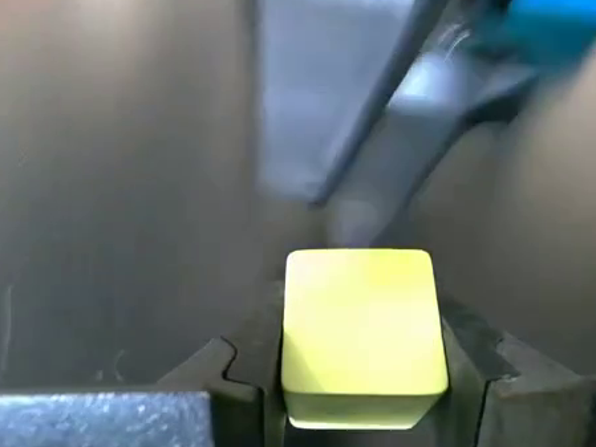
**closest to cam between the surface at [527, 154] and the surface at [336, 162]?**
surface at [336, 162]

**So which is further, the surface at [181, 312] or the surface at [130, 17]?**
surface at [130, 17]

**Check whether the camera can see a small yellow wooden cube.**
Yes.

